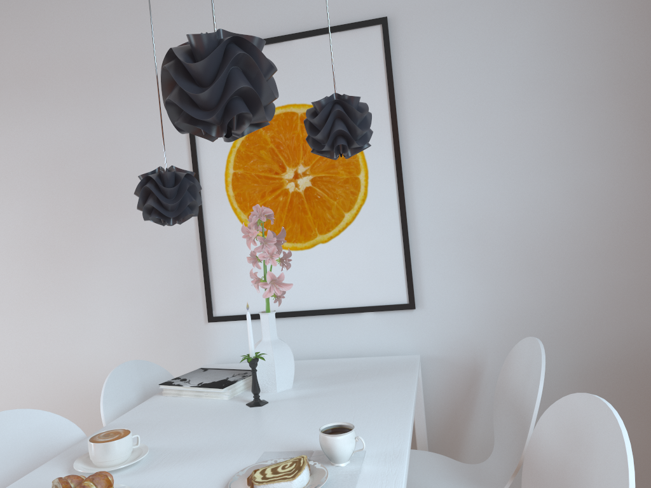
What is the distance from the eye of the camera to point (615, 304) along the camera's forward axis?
6.20 feet

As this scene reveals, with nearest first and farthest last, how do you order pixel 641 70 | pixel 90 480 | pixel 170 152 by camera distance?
pixel 90 480 → pixel 641 70 → pixel 170 152

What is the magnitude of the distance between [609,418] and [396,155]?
3.91 feet

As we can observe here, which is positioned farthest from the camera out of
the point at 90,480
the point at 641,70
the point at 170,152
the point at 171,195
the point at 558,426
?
the point at 170,152

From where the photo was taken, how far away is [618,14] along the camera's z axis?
1.86m

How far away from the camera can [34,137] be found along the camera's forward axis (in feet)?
7.76

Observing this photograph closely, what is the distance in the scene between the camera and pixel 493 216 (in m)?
1.97

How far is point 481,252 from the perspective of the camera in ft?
6.50

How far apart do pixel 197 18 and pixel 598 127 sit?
1.51 metres

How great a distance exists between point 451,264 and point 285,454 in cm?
103

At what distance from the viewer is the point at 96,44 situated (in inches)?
90.1

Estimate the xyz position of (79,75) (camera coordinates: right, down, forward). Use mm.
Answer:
(-941, -666, 2310)

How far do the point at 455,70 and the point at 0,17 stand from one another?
1893 millimetres

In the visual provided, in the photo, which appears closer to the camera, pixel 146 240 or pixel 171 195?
pixel 171 195

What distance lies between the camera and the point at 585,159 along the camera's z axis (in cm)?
190

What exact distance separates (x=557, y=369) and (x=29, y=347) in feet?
6.88

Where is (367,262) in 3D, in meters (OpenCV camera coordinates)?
(0.21, 0.09, 2.06)

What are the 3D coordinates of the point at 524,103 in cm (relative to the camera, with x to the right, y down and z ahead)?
(74, -46, 193)

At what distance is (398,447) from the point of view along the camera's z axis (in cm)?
120

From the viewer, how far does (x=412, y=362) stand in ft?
6.26

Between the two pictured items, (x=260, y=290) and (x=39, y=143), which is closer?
(x=260, y=290)

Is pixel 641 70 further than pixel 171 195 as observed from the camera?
Yes

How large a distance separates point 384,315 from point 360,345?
5.6 inches
